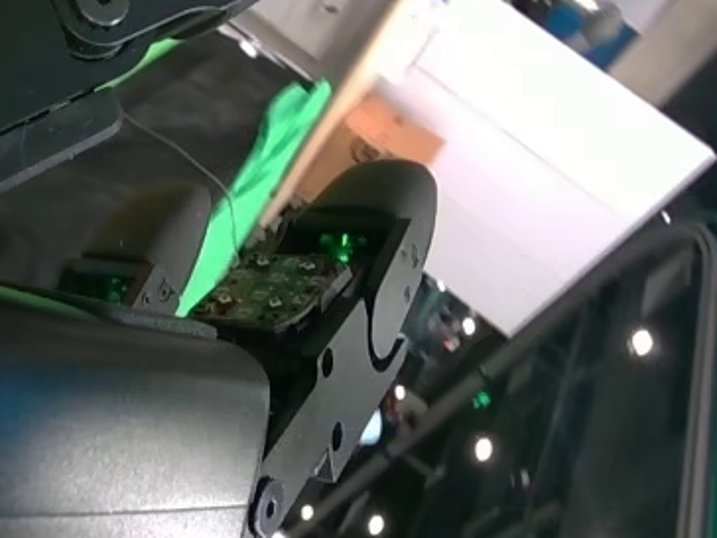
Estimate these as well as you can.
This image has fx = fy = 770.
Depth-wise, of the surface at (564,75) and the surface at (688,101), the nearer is the surface at (564,75).
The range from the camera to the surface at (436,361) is 5.84 m.
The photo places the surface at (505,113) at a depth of 2.56 m.
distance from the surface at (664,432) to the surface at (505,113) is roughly 2.21 m
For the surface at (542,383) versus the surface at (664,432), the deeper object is the surface at (542,383).
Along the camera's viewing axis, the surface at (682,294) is 4.67 m out.
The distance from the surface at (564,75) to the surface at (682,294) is 2.68 m.
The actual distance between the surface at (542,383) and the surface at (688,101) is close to 2.09 m.
